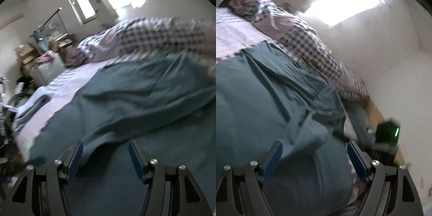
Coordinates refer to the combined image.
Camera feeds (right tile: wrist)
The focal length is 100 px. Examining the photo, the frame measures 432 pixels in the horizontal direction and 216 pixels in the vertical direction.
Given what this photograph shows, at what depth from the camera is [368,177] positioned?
0.06 m

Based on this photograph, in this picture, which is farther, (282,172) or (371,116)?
(371,116)

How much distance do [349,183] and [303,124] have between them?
11.78 inches

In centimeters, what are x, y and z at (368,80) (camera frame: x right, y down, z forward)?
(80.8, -49.6, 168.5)

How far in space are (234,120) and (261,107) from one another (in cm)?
6.9

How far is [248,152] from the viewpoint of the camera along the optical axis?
109mm

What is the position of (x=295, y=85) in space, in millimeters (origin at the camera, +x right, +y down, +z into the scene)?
(-99, -80, 340)

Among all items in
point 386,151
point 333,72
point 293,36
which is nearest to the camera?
point 386,151

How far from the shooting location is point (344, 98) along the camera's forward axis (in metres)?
1.24

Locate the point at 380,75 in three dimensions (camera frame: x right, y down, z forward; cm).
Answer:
(105.6, -60.8, 164.4)

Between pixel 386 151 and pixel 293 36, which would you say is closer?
pixel 386 151

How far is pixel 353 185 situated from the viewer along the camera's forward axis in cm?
33.4

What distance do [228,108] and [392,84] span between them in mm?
1863

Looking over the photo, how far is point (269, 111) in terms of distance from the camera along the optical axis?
0.626ft

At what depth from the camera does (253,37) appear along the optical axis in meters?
0.30

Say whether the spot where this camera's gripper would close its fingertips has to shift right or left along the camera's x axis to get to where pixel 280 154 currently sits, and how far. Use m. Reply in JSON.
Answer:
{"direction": "left", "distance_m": 0.037}

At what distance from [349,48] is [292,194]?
156.1 centimetres

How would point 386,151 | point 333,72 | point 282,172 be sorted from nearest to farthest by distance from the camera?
point 282,172 < point 386,151 < point 333,72

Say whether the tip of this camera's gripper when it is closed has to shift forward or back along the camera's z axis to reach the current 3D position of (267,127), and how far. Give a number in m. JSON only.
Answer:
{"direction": "forward", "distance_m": 0.040}

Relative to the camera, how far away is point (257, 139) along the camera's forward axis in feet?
0.44

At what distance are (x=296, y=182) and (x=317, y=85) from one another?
16.29 inches

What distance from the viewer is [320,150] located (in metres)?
0.27

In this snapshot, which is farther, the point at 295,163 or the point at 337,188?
the point at 337,188

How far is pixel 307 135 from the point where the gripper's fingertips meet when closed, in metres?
0.11

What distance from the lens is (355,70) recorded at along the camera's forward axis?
1502 mm

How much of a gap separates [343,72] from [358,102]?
0.48 meters

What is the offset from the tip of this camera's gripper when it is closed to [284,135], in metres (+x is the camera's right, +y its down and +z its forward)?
(-0.068, 0.011, 0.064)
